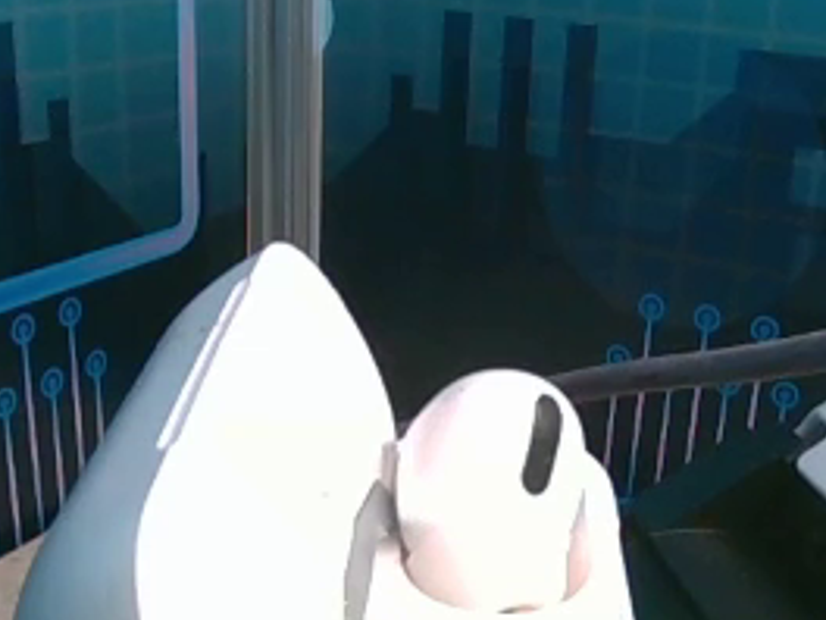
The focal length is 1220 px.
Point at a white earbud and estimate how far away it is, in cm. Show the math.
Pixel: (486, 471)
Edges: (487, 374), (493, 612)
Span in the image = √((493 - 487)² + (612 - 374)²) = 238 px
Actual span ≈ 1.9 cm
Distance from the camera = focal length · actual span / span in the image = 1220 · 1.9 / 238 = 9.7 cm
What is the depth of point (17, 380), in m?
0.70
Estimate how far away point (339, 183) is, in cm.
85.9
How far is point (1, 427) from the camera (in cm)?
69.4
